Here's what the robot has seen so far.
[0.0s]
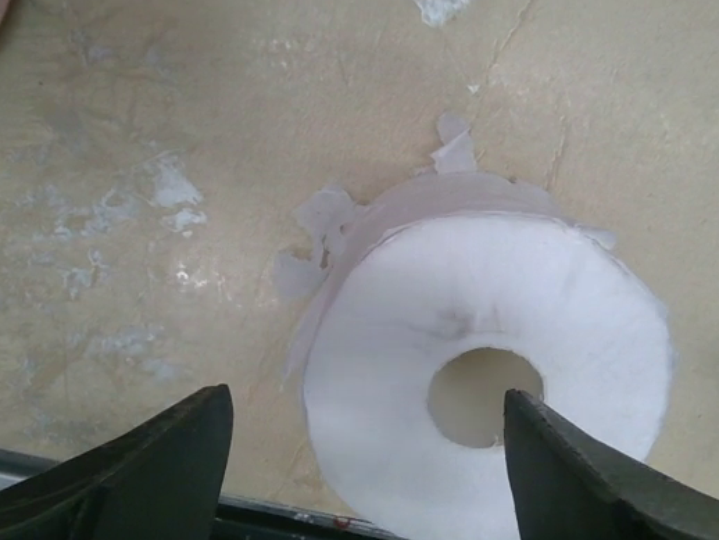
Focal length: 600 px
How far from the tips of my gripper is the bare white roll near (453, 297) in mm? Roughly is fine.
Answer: 39
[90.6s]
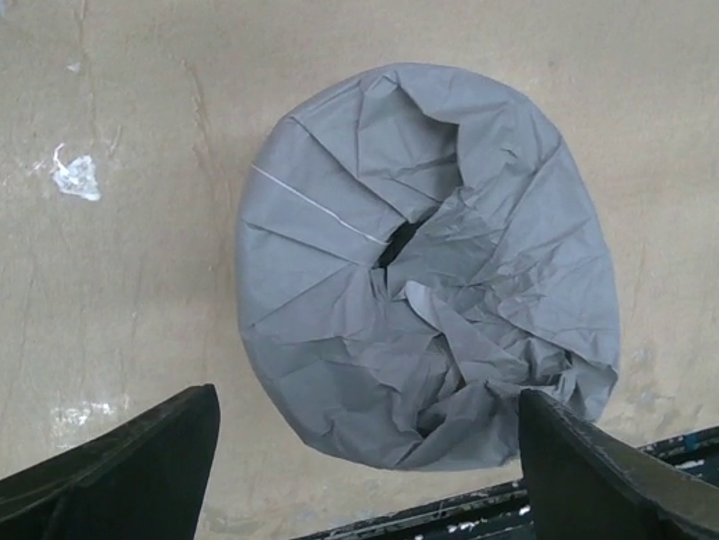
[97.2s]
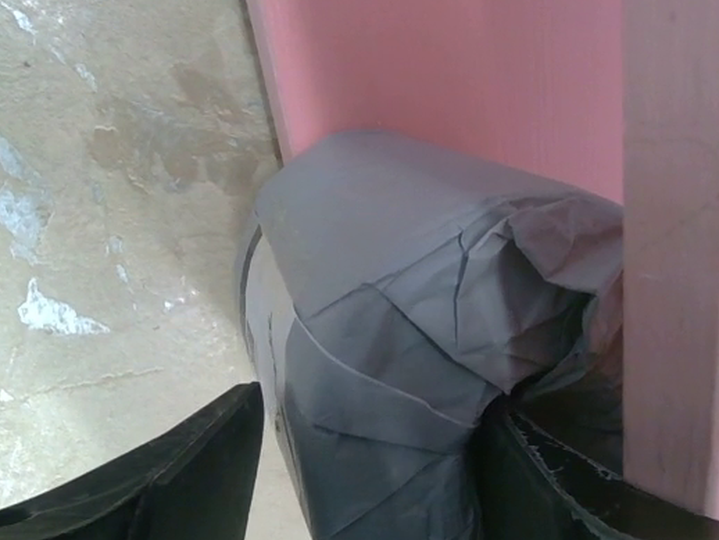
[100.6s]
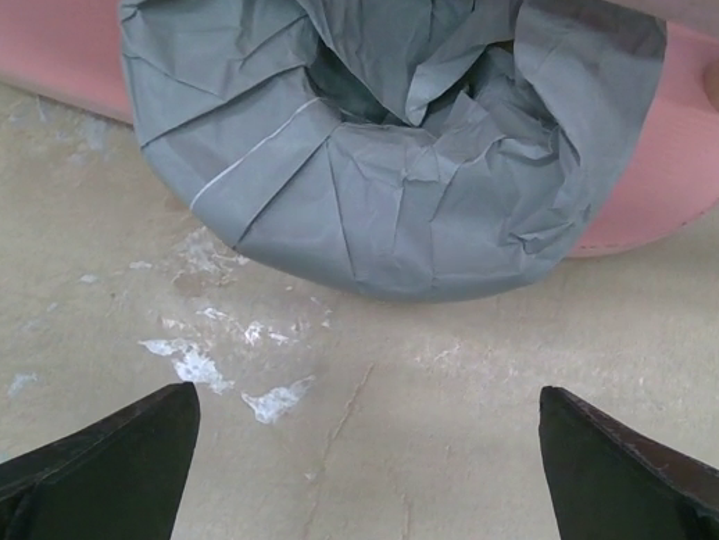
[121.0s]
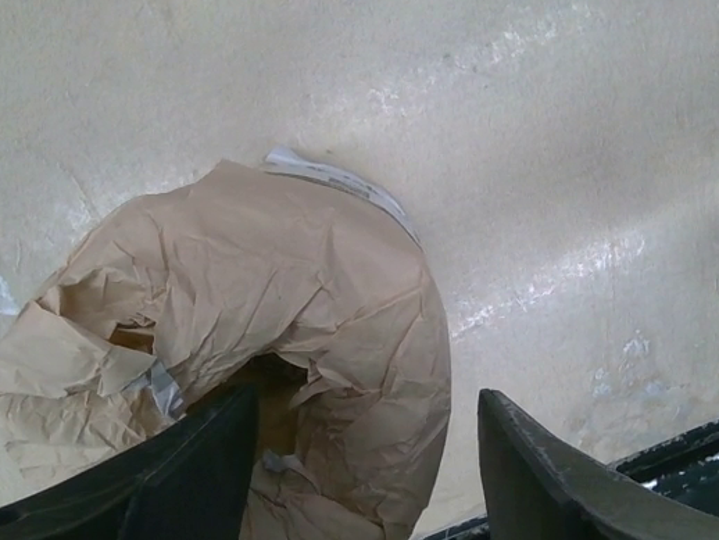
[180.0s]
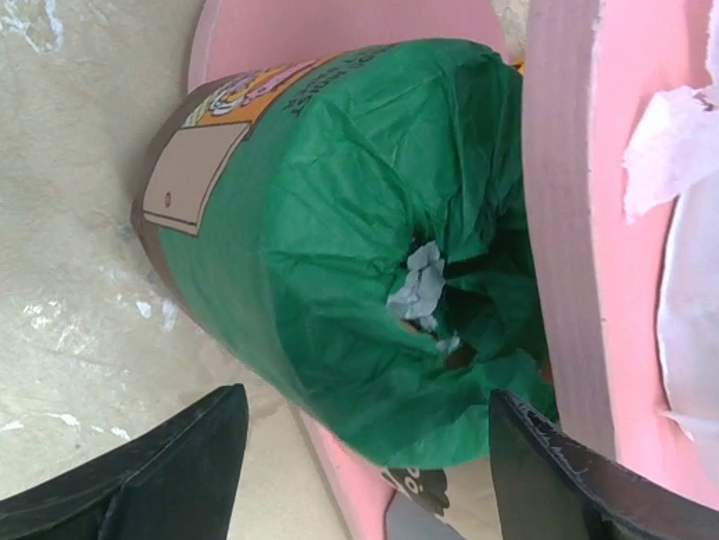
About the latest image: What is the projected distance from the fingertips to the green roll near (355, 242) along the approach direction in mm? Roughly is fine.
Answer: 19
